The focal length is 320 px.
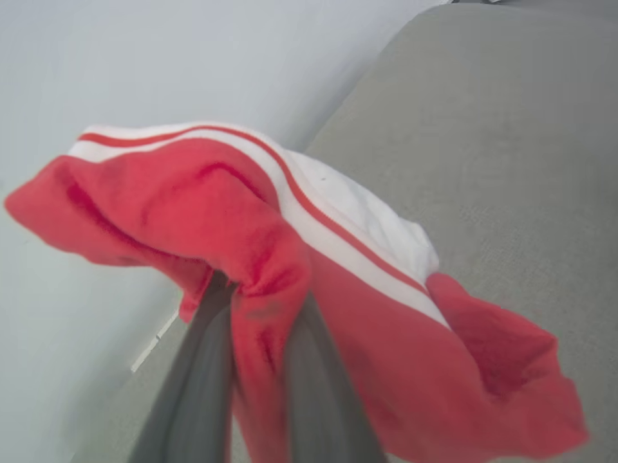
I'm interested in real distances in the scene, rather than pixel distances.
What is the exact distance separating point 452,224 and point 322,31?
392mm

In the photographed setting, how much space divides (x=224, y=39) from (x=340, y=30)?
24.6 cm

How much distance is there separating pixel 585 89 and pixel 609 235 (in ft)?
0.805

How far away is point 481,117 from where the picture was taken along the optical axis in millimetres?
493

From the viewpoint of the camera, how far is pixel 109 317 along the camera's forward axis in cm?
55.2

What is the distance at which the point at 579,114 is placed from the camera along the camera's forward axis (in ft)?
1.518

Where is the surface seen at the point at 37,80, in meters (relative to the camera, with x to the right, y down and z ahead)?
(-0.292, -0.164, 0.297)

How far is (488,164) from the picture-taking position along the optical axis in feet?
1.475

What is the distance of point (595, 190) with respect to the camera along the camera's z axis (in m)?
0.407

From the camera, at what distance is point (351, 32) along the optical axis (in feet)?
1.926

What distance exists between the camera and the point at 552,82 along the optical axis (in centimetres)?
49.9

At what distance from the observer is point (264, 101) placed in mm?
535

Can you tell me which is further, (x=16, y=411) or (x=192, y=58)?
(x=16, y=411)

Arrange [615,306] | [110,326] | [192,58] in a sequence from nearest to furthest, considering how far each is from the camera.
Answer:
1. [615,306]
2. [192,58]
3. [110,326]

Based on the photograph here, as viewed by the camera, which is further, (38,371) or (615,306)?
(38,371)

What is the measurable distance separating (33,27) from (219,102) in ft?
0.796

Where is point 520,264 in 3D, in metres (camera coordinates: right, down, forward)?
(0.239, 0.037, 0.381)

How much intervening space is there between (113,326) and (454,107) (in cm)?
71.8

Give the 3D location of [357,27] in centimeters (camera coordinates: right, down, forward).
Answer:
(9.2, -38.8, 59.1)

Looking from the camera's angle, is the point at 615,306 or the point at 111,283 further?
the point at 111,283

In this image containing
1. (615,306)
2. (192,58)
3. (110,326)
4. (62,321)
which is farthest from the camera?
(110,326)

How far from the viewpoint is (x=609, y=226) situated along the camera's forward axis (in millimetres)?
385

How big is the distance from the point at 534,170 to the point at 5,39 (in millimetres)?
624
